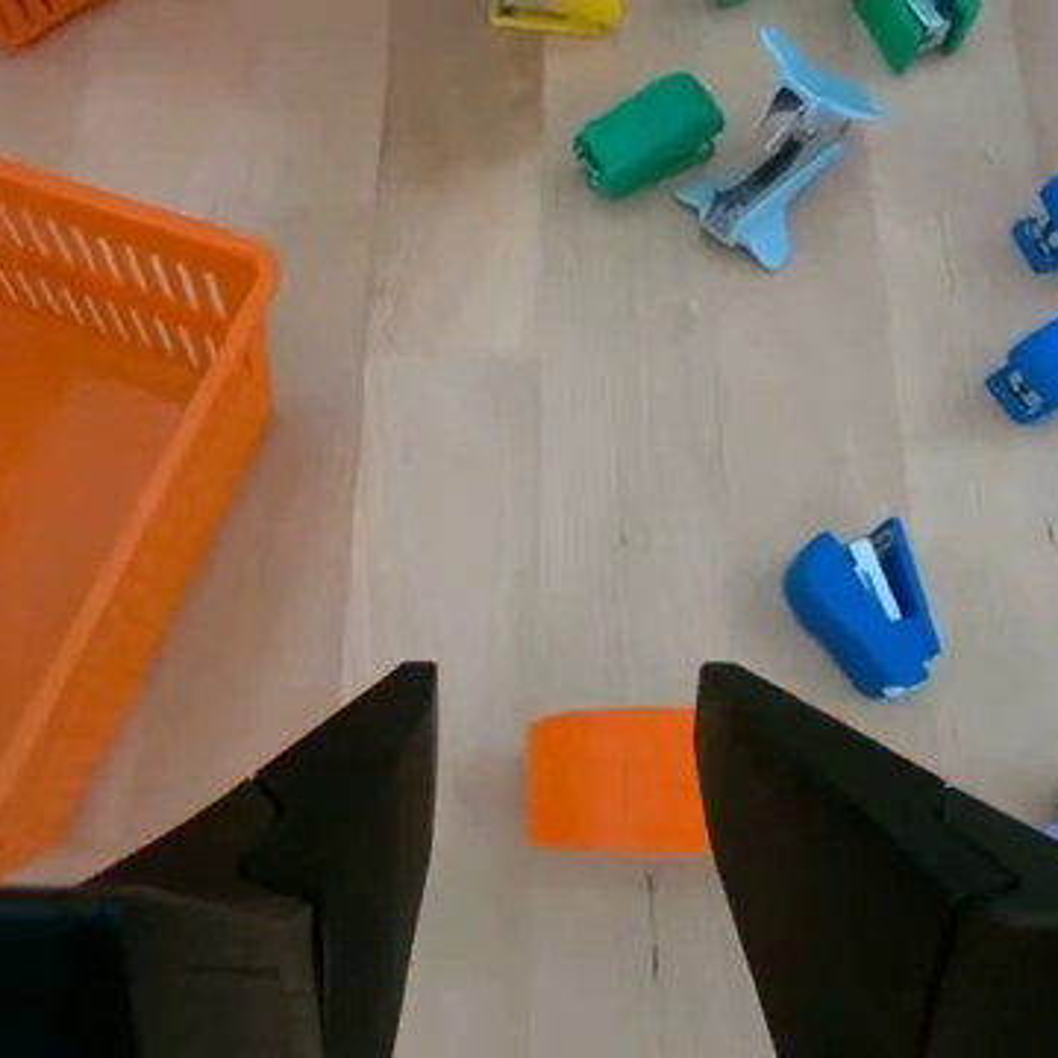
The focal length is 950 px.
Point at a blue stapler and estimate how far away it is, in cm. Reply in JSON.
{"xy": [850, 586], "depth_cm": 21.5}
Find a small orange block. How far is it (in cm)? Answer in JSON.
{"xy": [615, 794], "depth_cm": 16.4}
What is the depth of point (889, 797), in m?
0.072
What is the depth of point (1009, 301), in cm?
25.5
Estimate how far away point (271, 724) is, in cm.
22.8
